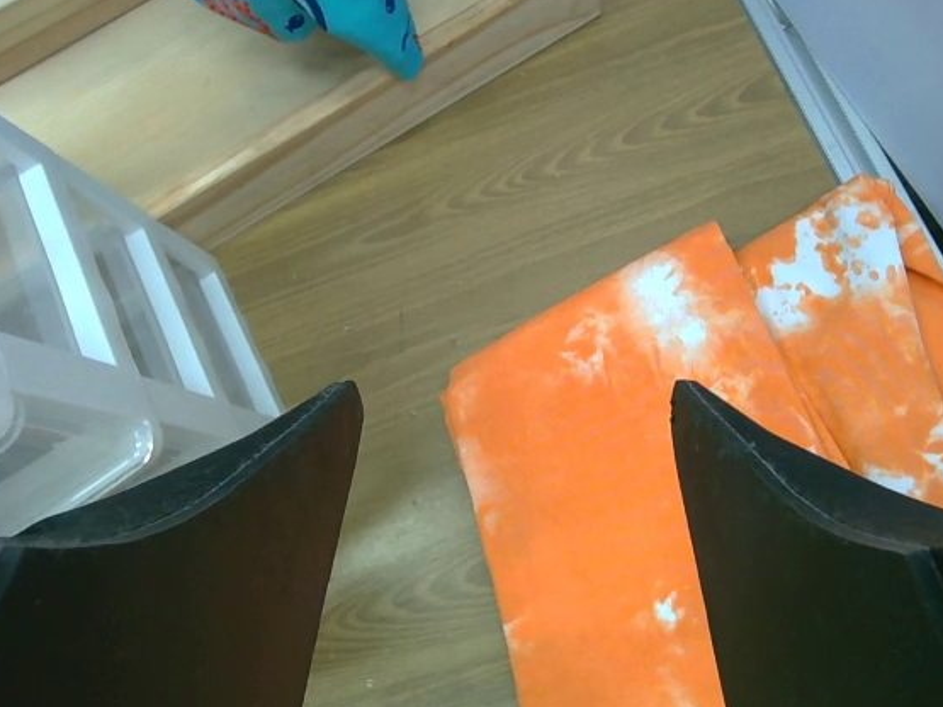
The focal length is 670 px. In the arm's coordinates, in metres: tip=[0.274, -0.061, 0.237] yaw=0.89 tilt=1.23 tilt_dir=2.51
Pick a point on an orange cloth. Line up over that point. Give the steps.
Orange cloth: pixel (831, 330)
Going straight down, the gripper lands at: (580, 483)
Offset right in the picture ≈ 0.127 m
Offset up in the picture ≈ 0.068 m
Picture right, in the arm's axes = (cos(yaw), sin(yaw)) = (cos(0.89), sin(0.89)) = (0.629, 0.777)
Picture up, in the arm's axes = (-sin(yaw), cos(yaw)) = (-0.777, 0.629)
Move = offset right × picture right + offset up × picture up = 0.127 × (0.629, 0.777) + 0.068 × (-0.777, 0.629) = (0.027, 0.141) m
Target = tip + move = (0.274, -0.061) + (0.027, 0.141) = (0.301, 0.080) m
Length of the move = √(0.027² + 0.141²) = 0.144 m
Lined up to begin with (within 0.02 m)? 0.144 ≥ 0.02, so no
